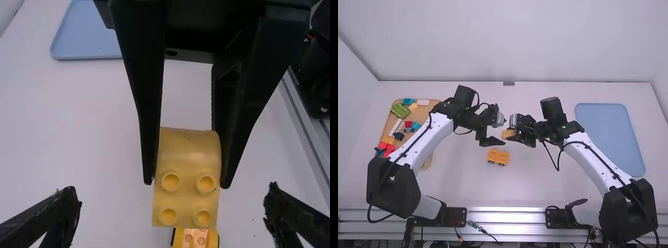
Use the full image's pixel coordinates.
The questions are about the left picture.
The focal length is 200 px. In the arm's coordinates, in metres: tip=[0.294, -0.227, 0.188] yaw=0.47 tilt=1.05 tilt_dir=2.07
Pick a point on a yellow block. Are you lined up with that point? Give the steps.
Yellow block: pixel (188, 176)
Spot straight below the gripper: (170, 198)
Error right in the picture ≈ 0.009 m
Error up in the picture ≈ 0.008 m
Picture right, in the arm's axes = (cos(yaw), sin(yaw)) = (cos(0.47), sin(0.47)) = (0.892, 0.453)
Picture up, in the arm's axes = (-sin(yaw), cos(yaw)) = (-0.453, 0.892)
Move = error right × picture right + error up × picture up = 0.009 × (0.892, 0.453) + 0.008 × (-0.453, 0.892) = (0.004, 0.011) m
New position = tip + move = (0.294, -0.227) + (0.004, 0.011) = (0.298, -0.216) m
Length of the move = √(0.004² + 0.011²) = 0.012 m
Lined up (within 0.02 m)? 0.012 < 0.02, so yes
